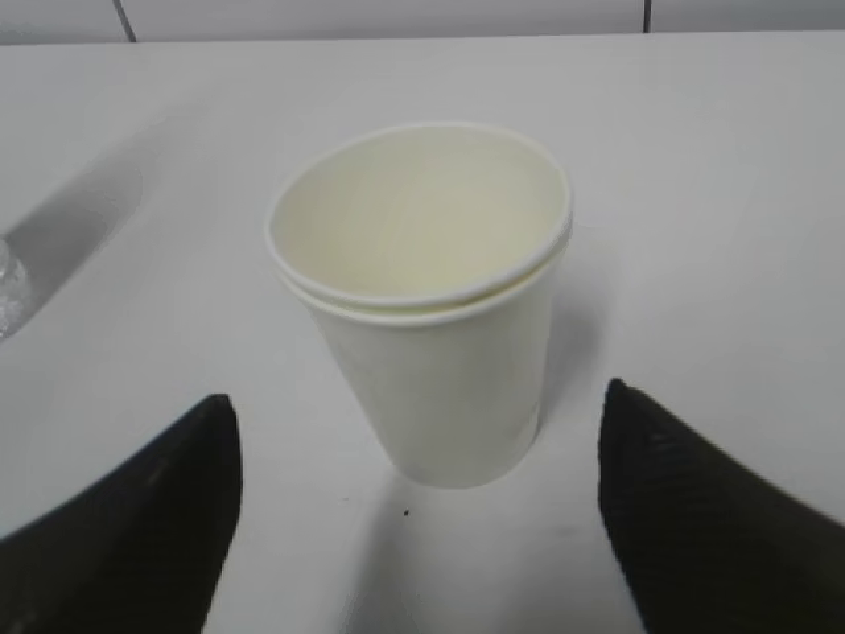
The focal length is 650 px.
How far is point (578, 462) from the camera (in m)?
0.194
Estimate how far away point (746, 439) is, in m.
0.191
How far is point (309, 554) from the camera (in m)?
0.185
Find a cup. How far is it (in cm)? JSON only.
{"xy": [427, 296], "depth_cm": 13.2}
